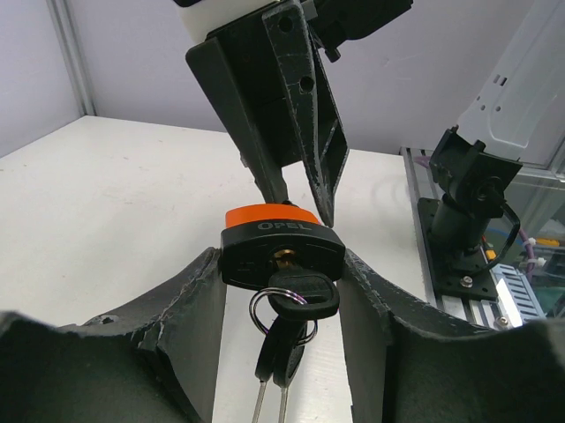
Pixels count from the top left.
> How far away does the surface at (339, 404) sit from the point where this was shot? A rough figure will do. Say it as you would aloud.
Eleven inches
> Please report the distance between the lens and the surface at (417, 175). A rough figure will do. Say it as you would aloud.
Twenty-four inches
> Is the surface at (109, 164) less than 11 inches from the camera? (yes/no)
No
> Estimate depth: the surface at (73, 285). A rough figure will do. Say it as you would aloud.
Fifteen inches
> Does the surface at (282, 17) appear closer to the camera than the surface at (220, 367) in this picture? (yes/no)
Yes
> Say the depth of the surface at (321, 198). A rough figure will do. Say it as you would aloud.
Seven inches
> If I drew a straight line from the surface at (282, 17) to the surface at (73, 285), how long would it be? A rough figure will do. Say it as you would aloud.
Fourteen inches
